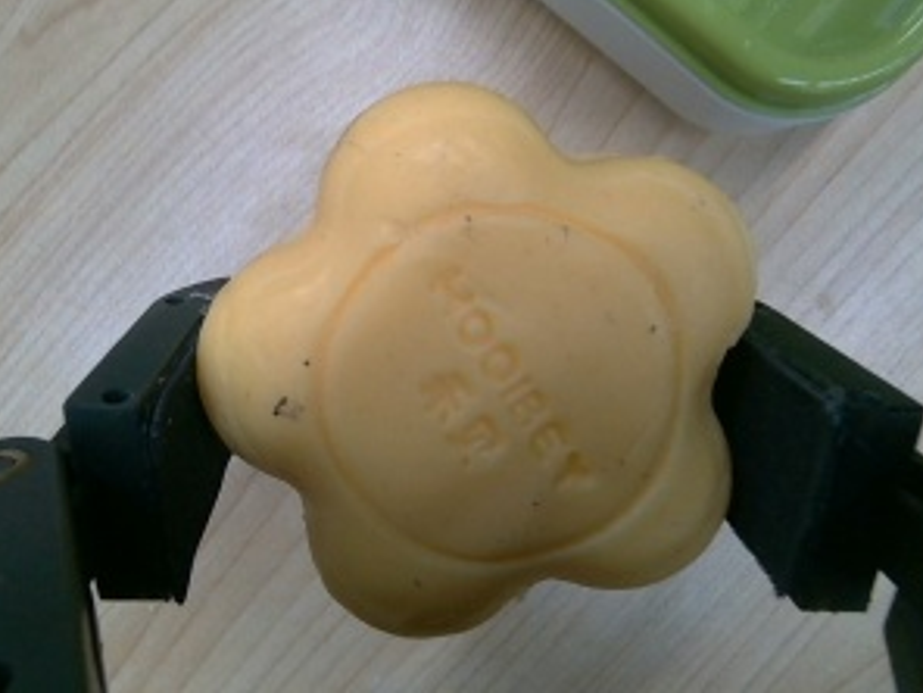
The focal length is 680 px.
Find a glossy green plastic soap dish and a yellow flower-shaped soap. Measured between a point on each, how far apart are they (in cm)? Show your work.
Glossy green plastic soap dish: pixel (762, 29), depth ≈ 10.1 cm
Yellow flower-shaped soap: pixel (463, 351), depth ≈ 6.5 cm
Offset across the image ≈ 6.8 cm
Depth offset = 10.1 - 6.5 = 3.6 cm
Distance = √(offset across the image² + depth offset²) = √(6.8² + 3.6²) = 7.7 cm
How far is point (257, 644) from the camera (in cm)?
15.9
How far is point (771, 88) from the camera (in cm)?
10.4
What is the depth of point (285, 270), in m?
0.071
